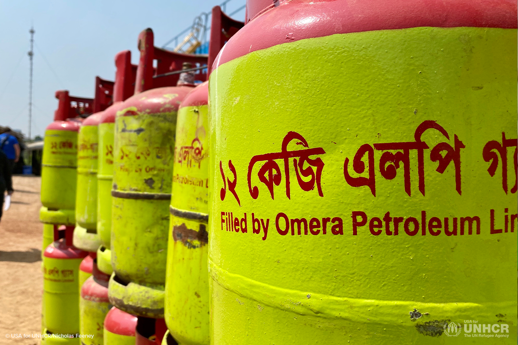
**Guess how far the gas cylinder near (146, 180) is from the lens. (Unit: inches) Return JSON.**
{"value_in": 45.0}

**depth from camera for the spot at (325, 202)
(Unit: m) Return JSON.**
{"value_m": 0.639}

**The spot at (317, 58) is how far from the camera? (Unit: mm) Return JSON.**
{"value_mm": 644}

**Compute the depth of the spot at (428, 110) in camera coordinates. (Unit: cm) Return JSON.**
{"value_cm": 61.5}

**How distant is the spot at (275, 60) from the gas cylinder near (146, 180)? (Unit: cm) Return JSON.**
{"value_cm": 56.0}

